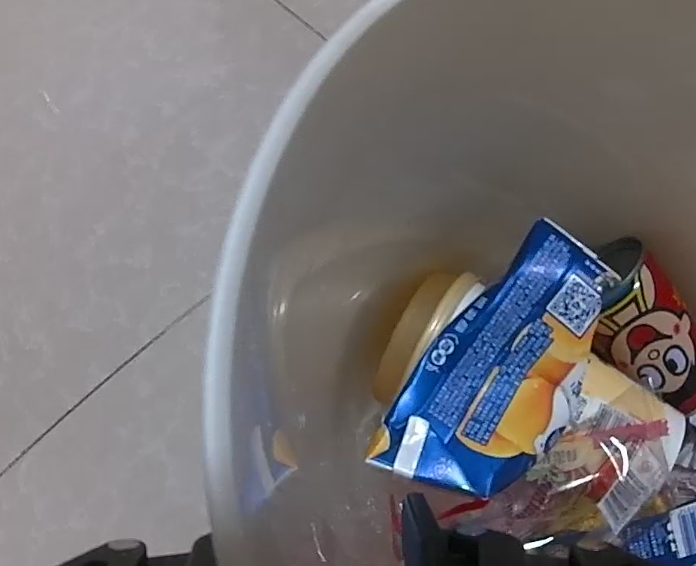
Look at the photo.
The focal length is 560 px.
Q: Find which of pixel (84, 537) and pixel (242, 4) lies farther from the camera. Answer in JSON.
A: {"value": "pixel (242, 4)"}
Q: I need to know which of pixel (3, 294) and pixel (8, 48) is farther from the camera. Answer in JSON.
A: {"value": "pixel (8, 48)"}
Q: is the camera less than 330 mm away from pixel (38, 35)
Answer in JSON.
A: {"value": false}
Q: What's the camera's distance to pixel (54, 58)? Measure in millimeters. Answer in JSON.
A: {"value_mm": 500}
